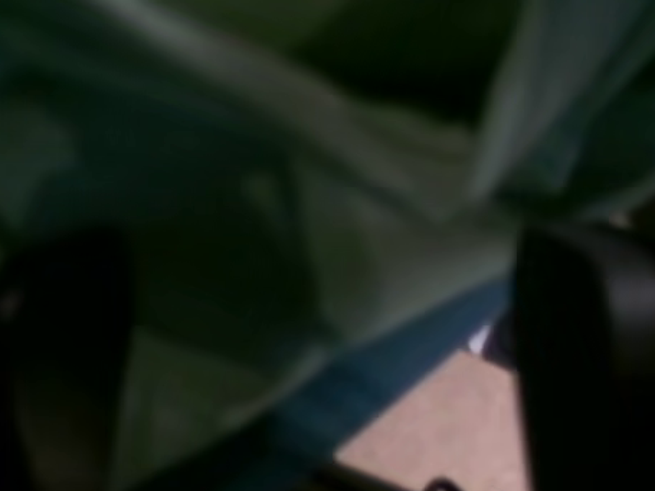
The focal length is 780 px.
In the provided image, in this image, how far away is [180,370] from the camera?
15.0cm

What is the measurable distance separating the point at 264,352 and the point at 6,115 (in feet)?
0.21

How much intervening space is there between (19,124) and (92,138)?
0.01m

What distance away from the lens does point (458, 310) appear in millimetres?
176

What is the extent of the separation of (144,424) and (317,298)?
41mm

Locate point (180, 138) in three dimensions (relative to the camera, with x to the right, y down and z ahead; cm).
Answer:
(-2.7, -1.9, 15.0)

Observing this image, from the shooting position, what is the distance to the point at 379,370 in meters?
0.17

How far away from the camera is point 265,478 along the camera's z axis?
0.519 ft

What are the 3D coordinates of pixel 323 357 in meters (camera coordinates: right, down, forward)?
(-0.001, 0.023, 0.158)

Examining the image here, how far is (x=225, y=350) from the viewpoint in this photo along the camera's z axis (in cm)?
15.2

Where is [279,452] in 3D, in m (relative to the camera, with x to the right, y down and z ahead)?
(-0.010, 0.043, 0.159)

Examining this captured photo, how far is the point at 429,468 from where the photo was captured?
92.9 centimetres

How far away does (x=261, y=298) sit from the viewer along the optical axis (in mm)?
154

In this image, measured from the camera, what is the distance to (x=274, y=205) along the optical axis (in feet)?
0.51

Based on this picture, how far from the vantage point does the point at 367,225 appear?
160 millimetres
